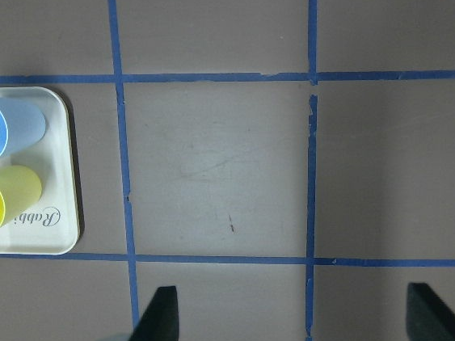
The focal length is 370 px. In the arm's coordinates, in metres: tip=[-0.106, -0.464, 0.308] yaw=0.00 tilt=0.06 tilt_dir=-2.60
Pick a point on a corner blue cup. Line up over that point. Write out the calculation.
Corner blue cup: pixel (22, 119)
Spot straight below the gripper: (285, 167)
Error right in the image ~ -0.299 m
Error up in the image ~ 0.067 m
Image right, in the arm's axes = (cos(yaw), sin(yaw)) = (cos(0.00), sin(0.00)) = (1.000, 0.000)
Image up, in the arm's axes = (-sin(yaw), cos(yaw)) = (0.000, 1.000)
Move = error right * image right + error up * image up = -0.299 * (1.000, 0.000) + 0.067 * (0.000, 1.000) = (-0.299, 0.067) m
Target = tip + move = (-0.106, -0.464) + (-0.299, 0.067) = (-0.405, -0.397) m
Length of the move = sqrt((-0.299)**2 + 0.067**2) = 0.306 m
Lined up already (within 0.02 m)? 0.306 >= 0.02, so no
